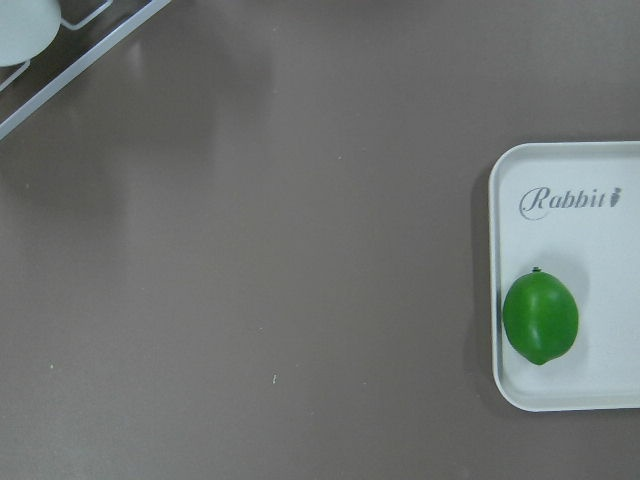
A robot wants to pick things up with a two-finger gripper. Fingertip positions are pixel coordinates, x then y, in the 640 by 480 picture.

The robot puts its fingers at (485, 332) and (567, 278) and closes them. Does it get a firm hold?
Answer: Yes

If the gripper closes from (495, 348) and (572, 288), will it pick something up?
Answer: Yes

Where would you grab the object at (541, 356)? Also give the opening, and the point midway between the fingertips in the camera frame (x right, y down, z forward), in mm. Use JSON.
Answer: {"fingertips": [[480, 316], [582, 317]], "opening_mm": 84, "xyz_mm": [172, 61, 379]}

